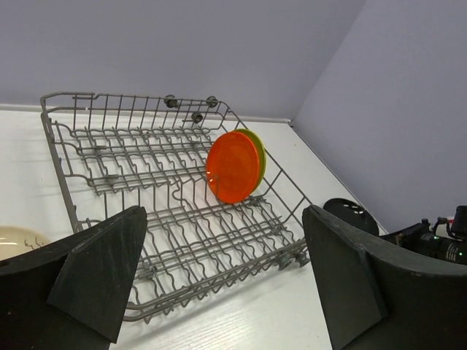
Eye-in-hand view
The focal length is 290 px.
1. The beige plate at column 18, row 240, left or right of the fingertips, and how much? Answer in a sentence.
The lateral move that lines the hand up with the beige plate at column 18, row 240 is 299 millimeters to the left.
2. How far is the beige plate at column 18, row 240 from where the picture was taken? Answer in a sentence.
In this image, the depth of the beige plate at column 18, row 240 is roughly 397 millimeters.
